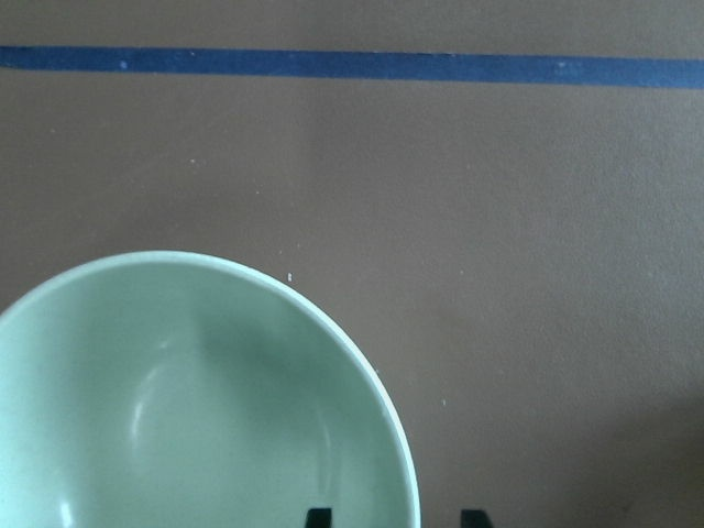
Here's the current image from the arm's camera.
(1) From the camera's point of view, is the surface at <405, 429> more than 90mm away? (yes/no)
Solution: yes
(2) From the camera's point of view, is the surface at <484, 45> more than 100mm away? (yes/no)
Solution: yes
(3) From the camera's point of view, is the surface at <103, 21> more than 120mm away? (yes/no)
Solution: yes
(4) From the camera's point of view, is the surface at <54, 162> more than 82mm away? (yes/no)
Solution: yes
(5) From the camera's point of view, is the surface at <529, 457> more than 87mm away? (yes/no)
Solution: yes
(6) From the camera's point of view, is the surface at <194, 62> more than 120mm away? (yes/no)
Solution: yes
